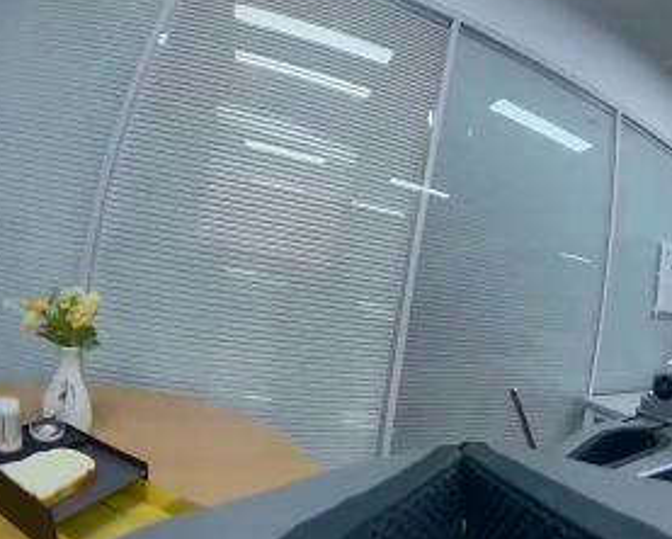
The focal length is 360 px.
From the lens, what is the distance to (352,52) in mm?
1301

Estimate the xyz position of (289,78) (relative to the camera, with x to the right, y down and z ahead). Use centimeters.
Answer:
(-19.2, -68.0, 126.9)

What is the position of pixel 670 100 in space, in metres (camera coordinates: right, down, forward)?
(2.173, -1.177, 1.635)

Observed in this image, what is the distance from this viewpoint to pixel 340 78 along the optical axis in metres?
1.298

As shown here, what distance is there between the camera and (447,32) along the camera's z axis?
53.59 inches

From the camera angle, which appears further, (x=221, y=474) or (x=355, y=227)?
(x=355, y=227)

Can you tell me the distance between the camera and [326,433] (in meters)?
1.310

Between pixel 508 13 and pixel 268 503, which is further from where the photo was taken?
pixel 508 13

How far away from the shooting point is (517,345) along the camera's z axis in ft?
4.711

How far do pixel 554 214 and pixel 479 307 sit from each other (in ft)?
1.939

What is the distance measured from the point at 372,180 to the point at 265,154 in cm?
38.6

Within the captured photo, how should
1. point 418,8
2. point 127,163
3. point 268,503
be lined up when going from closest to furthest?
point 268,503
point 127,163
point 418,8

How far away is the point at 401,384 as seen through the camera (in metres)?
1.350

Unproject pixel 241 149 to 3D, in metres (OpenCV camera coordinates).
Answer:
(-0.333, -0.402, 1.252)

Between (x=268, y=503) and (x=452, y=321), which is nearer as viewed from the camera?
(x=268, y=503)

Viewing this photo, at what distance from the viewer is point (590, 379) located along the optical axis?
151.6cm

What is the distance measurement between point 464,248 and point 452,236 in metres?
0.073

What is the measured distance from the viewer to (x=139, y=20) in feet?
3.864

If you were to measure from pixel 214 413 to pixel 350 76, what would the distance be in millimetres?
1232

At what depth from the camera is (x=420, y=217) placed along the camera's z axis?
4.430ft

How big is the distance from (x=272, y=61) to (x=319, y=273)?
2.562ft

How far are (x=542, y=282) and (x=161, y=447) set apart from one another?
1.507 meters

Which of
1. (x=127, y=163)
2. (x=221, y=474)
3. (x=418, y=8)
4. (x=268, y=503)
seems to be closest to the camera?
(x=268, y=503)
